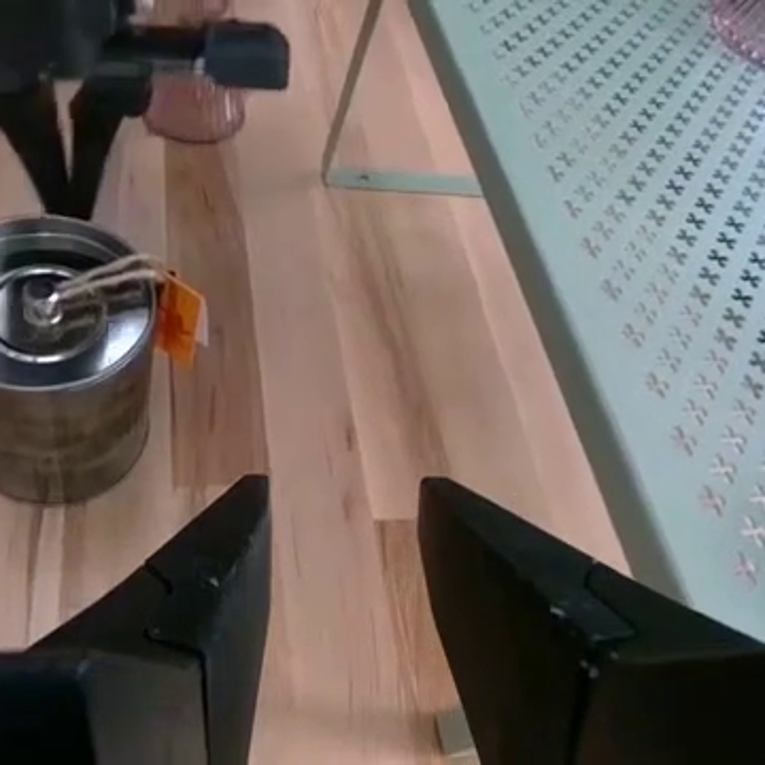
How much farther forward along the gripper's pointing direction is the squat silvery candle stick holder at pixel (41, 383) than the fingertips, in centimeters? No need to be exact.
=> 11 centimeters more.
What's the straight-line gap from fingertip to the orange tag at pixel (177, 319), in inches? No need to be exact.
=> 7 inches in a straight line.
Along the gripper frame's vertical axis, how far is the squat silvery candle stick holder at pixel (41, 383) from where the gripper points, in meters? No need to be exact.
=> Move 0.02 meters down.
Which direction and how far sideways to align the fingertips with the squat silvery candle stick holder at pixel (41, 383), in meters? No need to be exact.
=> 0.09 meters left, more or less.
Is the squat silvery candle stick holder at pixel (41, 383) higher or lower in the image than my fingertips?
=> The squat silvery candle stick holder at pixel (41, 383) is higher in the image.
